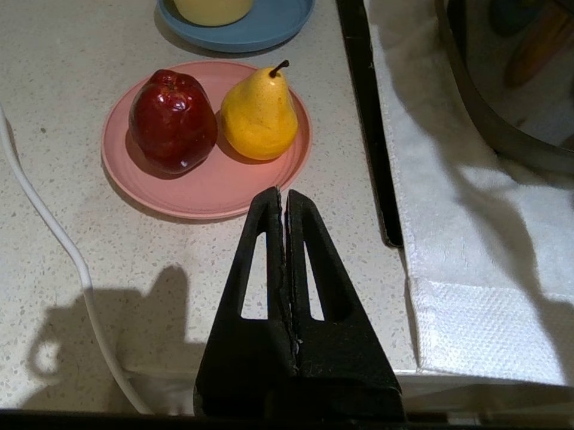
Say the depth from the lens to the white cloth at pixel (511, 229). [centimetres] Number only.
32.3

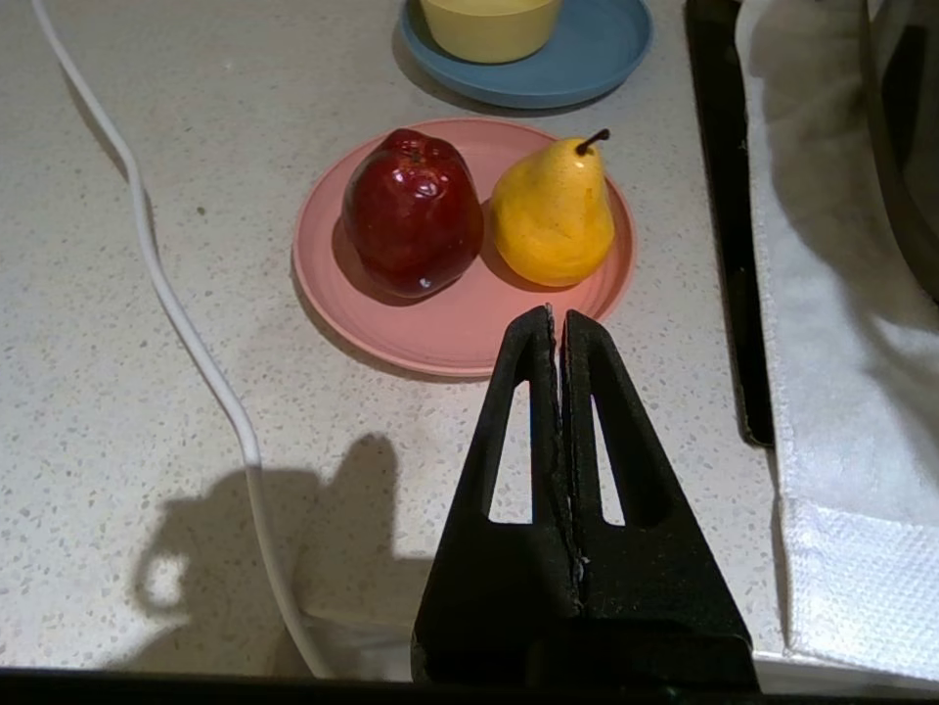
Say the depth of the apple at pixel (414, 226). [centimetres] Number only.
31.0

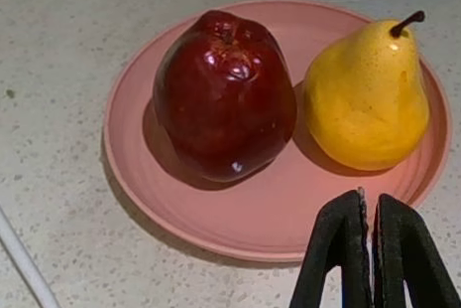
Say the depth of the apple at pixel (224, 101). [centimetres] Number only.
30.9

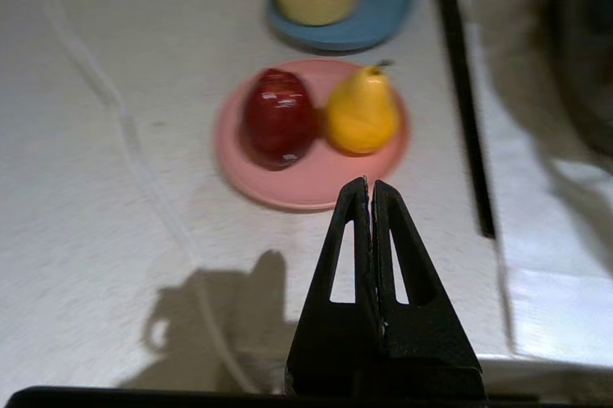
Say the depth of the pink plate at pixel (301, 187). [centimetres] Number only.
34.1

